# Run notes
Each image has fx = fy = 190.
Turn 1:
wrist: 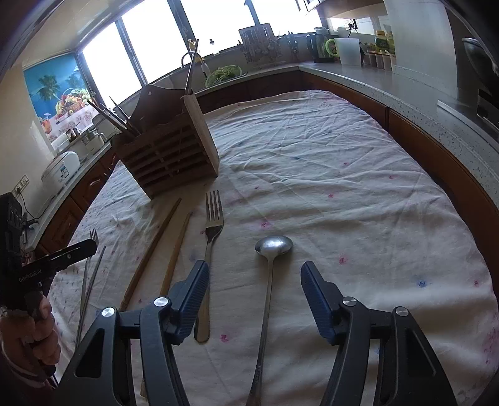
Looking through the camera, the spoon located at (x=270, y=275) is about 16.3 centimetres away.
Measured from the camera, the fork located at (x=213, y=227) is 22.5 centimetres away.
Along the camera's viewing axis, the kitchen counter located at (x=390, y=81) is 36.1 centimetres out.
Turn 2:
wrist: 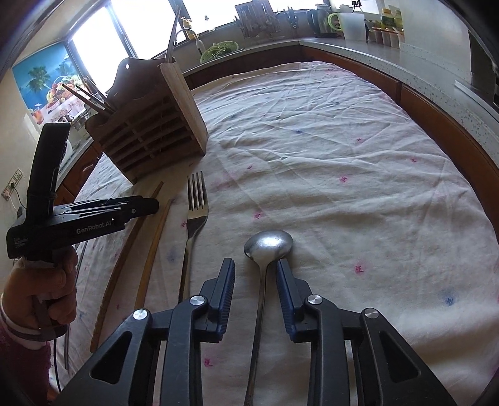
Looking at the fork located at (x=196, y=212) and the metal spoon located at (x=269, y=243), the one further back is the fork.
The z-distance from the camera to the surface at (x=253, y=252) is 13.5 centimetres.
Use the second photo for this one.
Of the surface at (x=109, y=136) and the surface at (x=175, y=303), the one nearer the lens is the surface at (x=175, y=303).
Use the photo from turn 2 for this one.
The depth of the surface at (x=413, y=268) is 9.4 centimetres.
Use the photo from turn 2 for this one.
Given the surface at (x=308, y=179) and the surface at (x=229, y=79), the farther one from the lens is the surface at (x=229, y=79).
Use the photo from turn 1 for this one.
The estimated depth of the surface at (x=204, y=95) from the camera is 108.3 centimetres.
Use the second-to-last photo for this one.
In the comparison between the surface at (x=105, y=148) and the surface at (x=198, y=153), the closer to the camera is the surface at (x=198, y=153).
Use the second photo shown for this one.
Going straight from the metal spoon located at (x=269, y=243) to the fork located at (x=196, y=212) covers 8.7 centimetres.
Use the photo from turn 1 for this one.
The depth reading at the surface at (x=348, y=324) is 6.2 centimetres.
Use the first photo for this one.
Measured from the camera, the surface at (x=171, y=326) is 6.5 centimetres away.
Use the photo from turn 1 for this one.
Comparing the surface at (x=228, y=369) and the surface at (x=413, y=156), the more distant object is the surface at (x=413, y=156).
